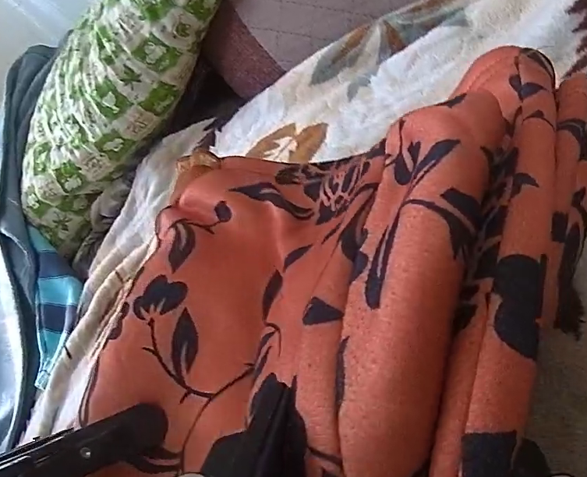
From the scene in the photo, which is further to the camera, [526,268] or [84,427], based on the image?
[84,427]

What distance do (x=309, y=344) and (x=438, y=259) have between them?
0.037 m

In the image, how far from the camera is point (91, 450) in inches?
6.51

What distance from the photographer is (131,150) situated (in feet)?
1.736

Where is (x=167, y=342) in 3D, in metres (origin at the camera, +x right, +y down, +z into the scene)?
(-0.056, 0.045, 0.204)

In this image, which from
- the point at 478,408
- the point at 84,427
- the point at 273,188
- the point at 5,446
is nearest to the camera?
the point at 478,408

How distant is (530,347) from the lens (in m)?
0.085

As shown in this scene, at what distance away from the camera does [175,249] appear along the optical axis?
22.5cm

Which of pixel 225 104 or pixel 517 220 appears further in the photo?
pixel 225 104

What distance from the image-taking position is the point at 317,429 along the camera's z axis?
3.79 inches

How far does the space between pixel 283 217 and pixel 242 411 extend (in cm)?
8.7

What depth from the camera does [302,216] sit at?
214 millimetres

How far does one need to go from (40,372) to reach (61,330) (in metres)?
0.060

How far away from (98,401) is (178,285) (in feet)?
0.216

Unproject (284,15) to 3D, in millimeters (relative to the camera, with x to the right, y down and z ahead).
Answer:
(-15, -219, 436)

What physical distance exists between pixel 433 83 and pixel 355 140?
65mm

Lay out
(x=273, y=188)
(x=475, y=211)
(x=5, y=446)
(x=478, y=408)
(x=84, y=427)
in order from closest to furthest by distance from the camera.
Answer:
1. (x=478, y=408)
2. (x=475, y=211)
3. (x=84, y=427)
4. (x=273, y=188)
5. (x=5, y=446)

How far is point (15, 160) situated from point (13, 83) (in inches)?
5.64

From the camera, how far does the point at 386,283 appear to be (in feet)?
0.328

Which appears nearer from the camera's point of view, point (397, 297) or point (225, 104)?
point (397, 297)

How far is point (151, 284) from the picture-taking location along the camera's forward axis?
0.218m

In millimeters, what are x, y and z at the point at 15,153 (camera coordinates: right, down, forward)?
(-407, -125, 603)

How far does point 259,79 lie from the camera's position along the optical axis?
502mm
